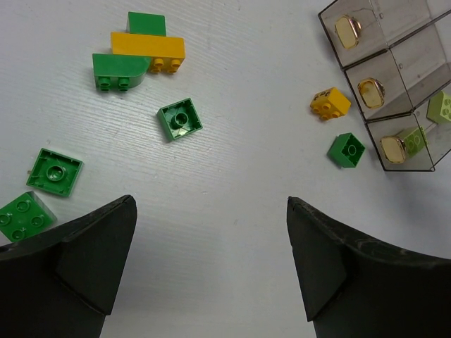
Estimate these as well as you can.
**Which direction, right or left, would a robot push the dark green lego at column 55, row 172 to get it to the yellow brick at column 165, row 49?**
right

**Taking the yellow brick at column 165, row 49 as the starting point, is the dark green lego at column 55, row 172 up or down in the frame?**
down

